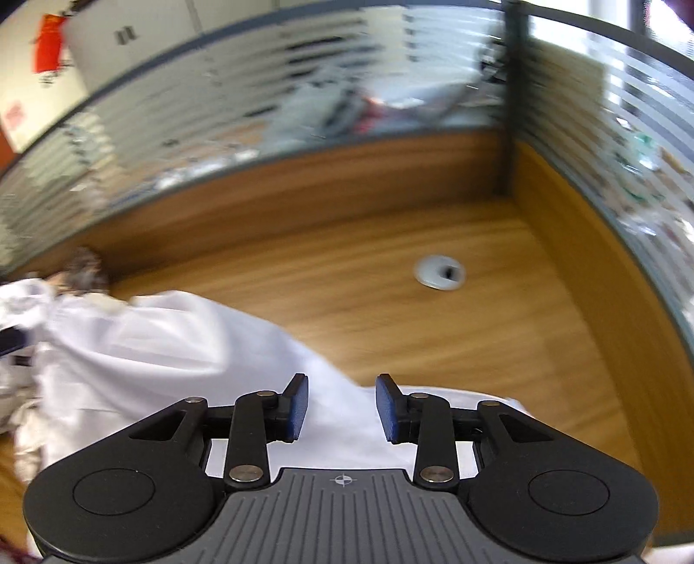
Q1. How far is point (611, 247) from where the picture was taken? Roughly is fine.
A1. roughly 27 cm

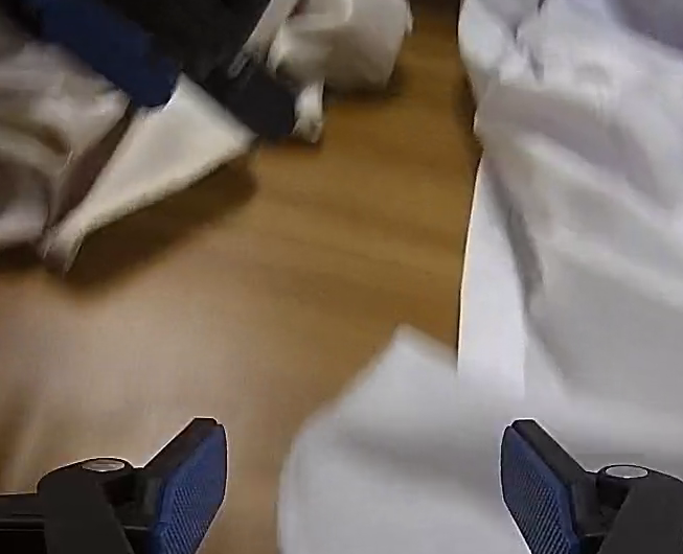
Q2. How far is point (324, 109) from where the picture was taken? Roughly is fine.
A2. roughly 41 cm

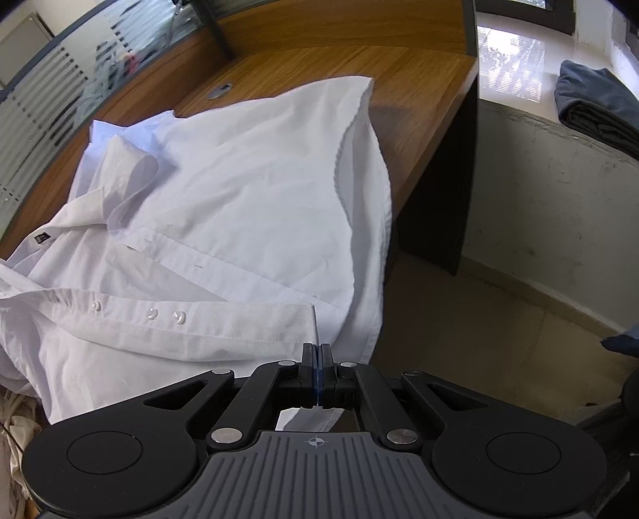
Q3. How far is point (201, 184) from where the picture was taken? Roughly is fine.
A3. roughly 33 cm

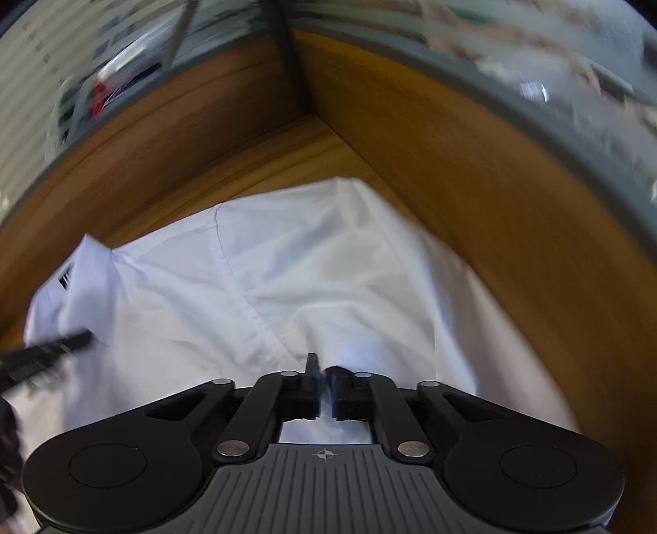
Q4. How far is point (535, 300) from where the picture was taken? Roughly is fine.
A4. roughly 15 cm

